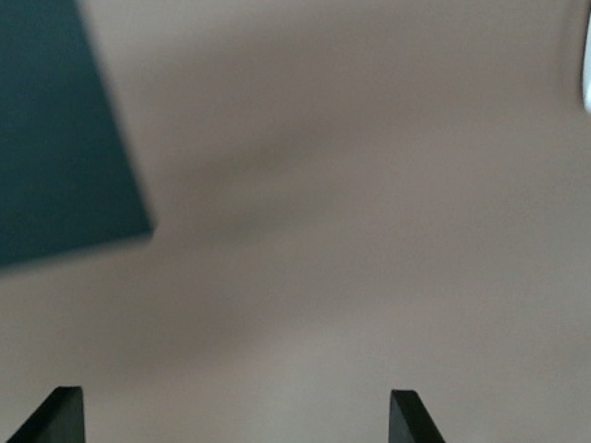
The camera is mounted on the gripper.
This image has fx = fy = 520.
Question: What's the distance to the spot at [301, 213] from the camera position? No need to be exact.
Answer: About 44 centimeters

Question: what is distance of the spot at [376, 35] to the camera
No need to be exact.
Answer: About 38 centimeters

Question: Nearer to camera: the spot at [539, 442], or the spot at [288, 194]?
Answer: The spot at [288, 194]

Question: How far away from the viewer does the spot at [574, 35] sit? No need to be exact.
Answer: About 41 centimeters

